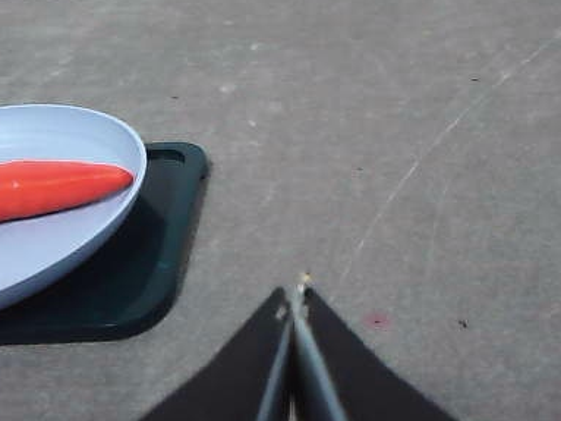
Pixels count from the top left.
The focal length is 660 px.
**Question:** delta depth the spot at pixel [104, 66] vs the dark tray at [141, 276]? Use metres.
**Answer:** 0.232

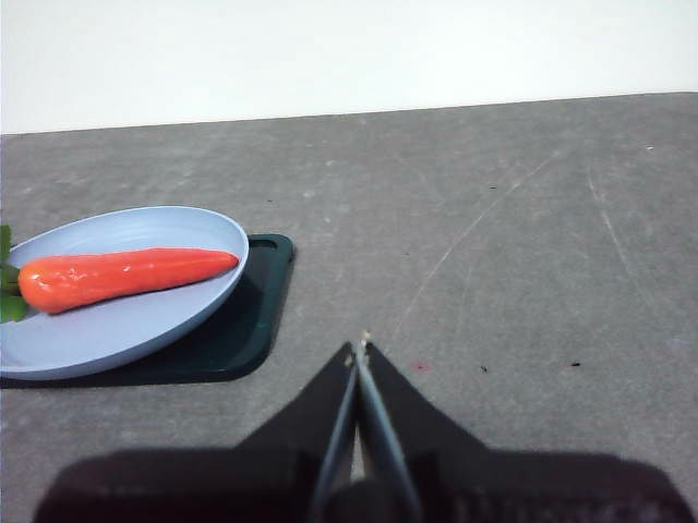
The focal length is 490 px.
**Question:** delta depth the spot at pixel [209, 16] vs the spot at pixel [20, 430]? Use metres.
**Answer:** 0.392

